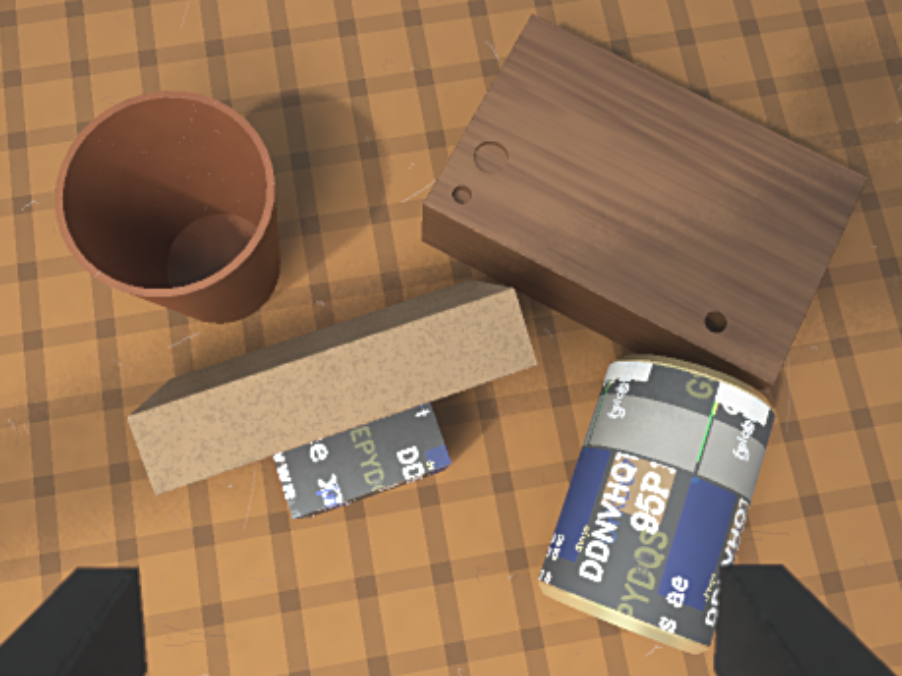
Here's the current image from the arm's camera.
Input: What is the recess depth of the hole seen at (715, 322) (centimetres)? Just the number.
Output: 1.3
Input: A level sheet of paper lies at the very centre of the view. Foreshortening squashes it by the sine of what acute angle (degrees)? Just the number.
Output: 78
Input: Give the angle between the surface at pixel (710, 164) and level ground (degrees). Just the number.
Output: 0
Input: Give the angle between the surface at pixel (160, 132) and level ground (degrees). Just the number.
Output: 83
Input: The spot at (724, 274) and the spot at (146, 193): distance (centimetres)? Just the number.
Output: 26.3
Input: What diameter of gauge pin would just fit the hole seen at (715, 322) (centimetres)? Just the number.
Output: 1.0
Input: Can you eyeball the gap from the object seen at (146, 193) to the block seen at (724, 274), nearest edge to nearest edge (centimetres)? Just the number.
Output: 6.5
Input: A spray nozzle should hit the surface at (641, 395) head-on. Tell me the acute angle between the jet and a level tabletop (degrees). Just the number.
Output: 47
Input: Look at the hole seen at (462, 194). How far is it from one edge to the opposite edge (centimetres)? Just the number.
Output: 0.9
